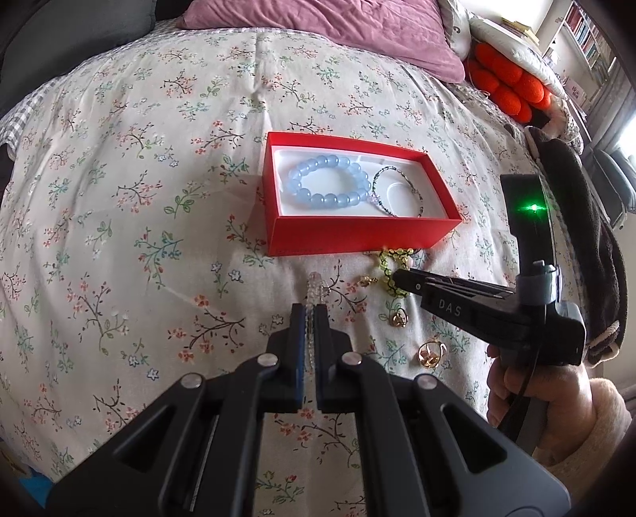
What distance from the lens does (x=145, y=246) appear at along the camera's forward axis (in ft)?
0.57

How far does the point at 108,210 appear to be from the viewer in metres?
0.18

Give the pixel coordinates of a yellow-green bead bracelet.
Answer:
(392,271)

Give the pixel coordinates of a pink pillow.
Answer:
[318, 28]

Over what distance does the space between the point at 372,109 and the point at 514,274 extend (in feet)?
1.09

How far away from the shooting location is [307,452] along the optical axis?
0.14 m

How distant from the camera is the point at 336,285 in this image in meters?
0.20

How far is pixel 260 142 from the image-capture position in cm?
25.0

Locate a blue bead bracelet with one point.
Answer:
(329, 179)

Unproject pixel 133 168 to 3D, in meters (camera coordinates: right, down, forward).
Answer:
(-0.186, -0.087, 0.202)

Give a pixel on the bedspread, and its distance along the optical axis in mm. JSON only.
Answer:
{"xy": [119, 198], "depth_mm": 185}

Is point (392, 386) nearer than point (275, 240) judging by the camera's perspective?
Yes

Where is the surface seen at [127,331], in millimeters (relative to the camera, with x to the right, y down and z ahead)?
(-138, 62, 142)

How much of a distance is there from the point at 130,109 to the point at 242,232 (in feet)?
0.91

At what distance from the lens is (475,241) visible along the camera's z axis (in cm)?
26.7

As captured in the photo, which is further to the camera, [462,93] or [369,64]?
[462,93]

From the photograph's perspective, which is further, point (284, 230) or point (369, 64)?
point (369, 64)

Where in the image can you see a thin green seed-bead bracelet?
(397, 191)

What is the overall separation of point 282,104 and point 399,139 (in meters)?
0.17

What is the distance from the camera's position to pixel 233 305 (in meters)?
0.17

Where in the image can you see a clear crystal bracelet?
[315,286]

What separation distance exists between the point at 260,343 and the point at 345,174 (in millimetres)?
159

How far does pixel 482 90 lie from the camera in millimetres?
569
